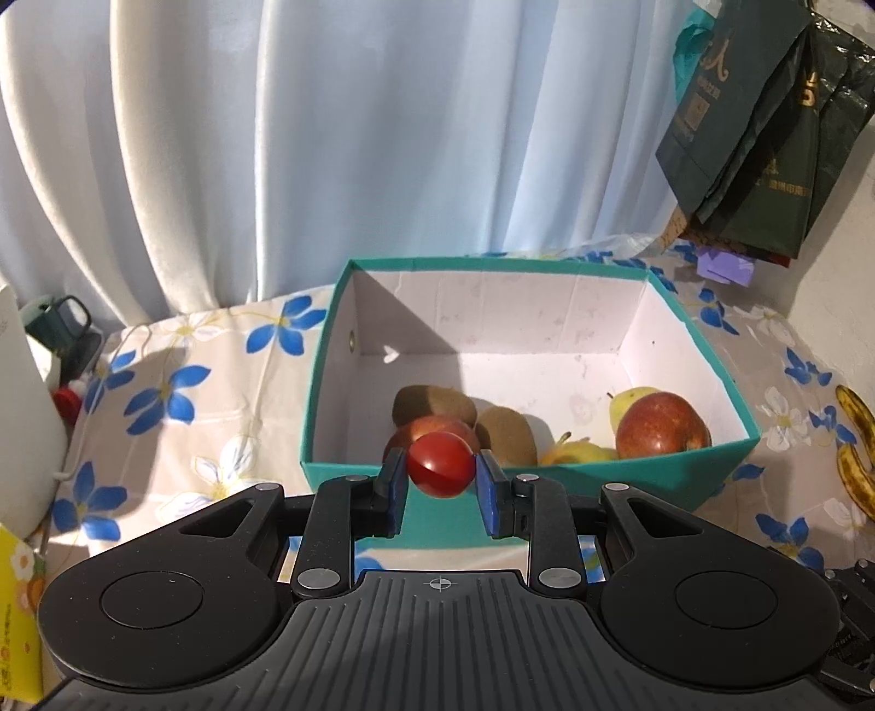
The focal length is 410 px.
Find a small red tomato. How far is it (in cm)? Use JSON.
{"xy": [438, 458], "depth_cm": 13.7}
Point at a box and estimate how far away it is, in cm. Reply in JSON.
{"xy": [533, 337], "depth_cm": 40.0}
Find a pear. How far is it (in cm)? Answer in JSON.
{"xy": [578, 450], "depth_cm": 26.4}
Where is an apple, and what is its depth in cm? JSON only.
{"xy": [660, 423], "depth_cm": 22.9}
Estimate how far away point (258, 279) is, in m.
0.451
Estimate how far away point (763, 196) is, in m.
0.326
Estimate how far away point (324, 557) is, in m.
0.065
